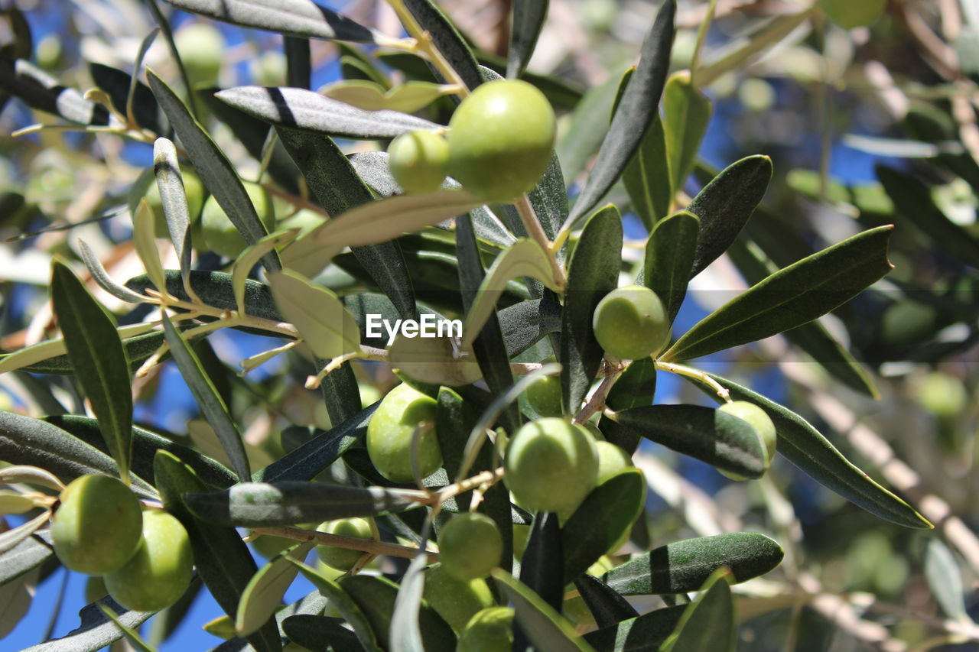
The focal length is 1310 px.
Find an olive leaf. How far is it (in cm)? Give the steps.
Position in the image: (791, 296)
Endpoints: (661, 359), (893, 228)
Apparent size = sqrt((893 - 661)**2 + (359 - 228)**2) = 266 px
Real size ~ 5.0 cm
Distance = focal length * real size / apparent size = 1310 * 5.0 / 266 = 24.6 cm
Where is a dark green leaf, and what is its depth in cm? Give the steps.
Position in the image: (825, 460)
Endpoints: (708, 374), (931, 527)
Apparent size = sqrt((931 - 708)**2 + (527 - 374)**2) = 270 px
Real size ~ 5.3 cm
Distance = focal length * real size / apparent size = 1310 * 5.3 / 270 = 25.7 cm
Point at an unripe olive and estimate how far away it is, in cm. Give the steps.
Position in the image: (502, 140)
Endpoints: (479, 199), (522, 81)
Apparent size = sqrt((522 - 479)**2 + (199 - 81)**2) = 126 px
Real size ~ 2.0 cm
Distance = focal length * real size / apparent size = 1310 * 2.0 / 126 = 20.8 cm
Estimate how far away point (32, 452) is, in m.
0.244
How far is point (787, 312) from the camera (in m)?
0.249
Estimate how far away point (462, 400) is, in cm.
24.0
